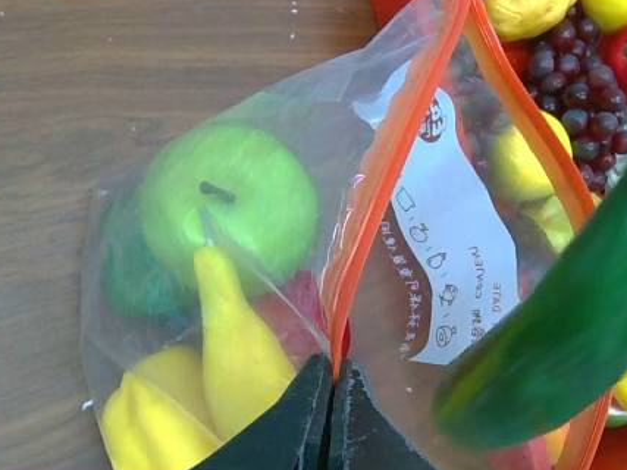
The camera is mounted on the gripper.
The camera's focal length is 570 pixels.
[request] When you look at this picture and think about how far things are from the camera, which would you say is nearer, point x=504, y=18 or point x=238, y=190? Return JSON.
[reply] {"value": "point x=238, y=190"}
[request] I'm wondering how far point x=504, y=18 is from point x=254, y=359. In inches, please. A rough figure will do. Return JSON.
[reply] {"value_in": 15}
[request] What's the distance to point x=90, y=201 from the camera position? In inches, please. A rough figure will do. Return JSON.
[reply] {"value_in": 14}
[request] Is the camera closer to point x=254, y=156 than to point x=406, y=81? Return JSON.
[reply] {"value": false}
[request] hey which is further back, point x=254, y=359 or point x=8, y=419
Return JSON.
[reply] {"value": "point x=8, y=419"}
